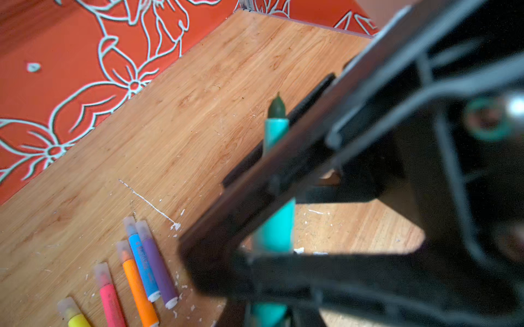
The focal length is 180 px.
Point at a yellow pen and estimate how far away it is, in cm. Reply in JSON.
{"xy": [70, 311], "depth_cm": 25.5}
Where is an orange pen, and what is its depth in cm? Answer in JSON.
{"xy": [144, 305], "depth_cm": 23.9}
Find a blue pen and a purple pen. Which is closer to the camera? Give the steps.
Blue pen: pixel (140, 258), depth ≈ 26.9 cm
Purple pen: pixel (170, 294), depth ≈ 24.2 cm
Compare the depths: 24.2 < 26.9
Answer: purple pen
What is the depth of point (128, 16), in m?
0.44
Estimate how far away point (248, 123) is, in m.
0.37
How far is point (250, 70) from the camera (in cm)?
44.9
